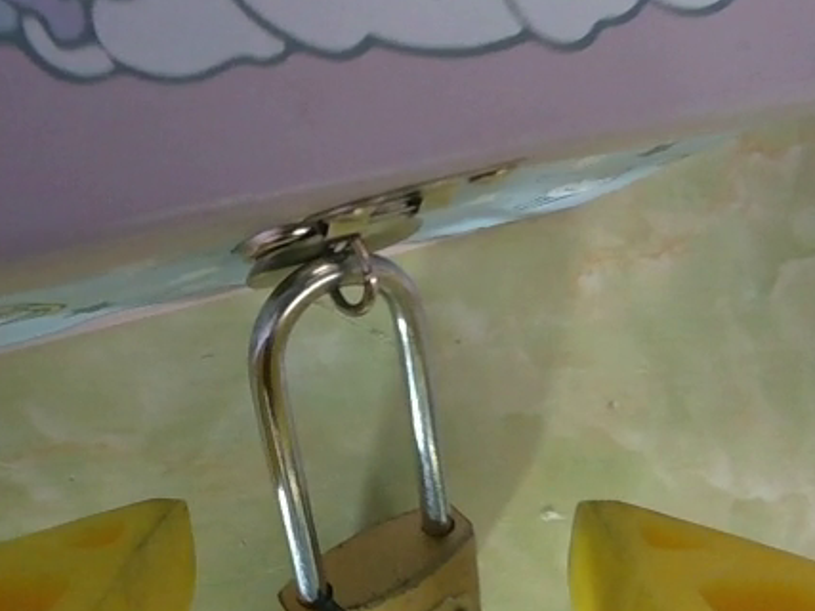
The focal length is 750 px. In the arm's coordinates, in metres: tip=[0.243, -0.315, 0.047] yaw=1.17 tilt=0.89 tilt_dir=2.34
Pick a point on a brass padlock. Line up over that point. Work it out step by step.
Brass padlock: at (382, 610)
Where the gripper would land: (296, 487)
Offset right in the image ≈ 0.004 m
Offset up in the image ≈ -0.016 m
Image right, in the arm's axes = (cos(yaw), sin(yaw)) = (cos(1.17), sin(1.17)) = (0.390, 0.921)
Image up, in the arm's axes = (-sin(yaw), cos(yaw)) = (-0.921, 0.390)
Move = offset right * image right + offset up * image up = 0.004 * (0.390, 0.921) + (-0.016) * (-0.921, 0.390) = (0.016, -0.003) m
Goal = tip + move = (0.243, -0.315) + (0.016, -0.003) = (0.259, -0.318) m
Distance to move = sqrt(0.016^2 + (-0.003)^2) = 0.016 m
Lined up before the move (within 0.02 m)? 0.016 < 0.02, so yes
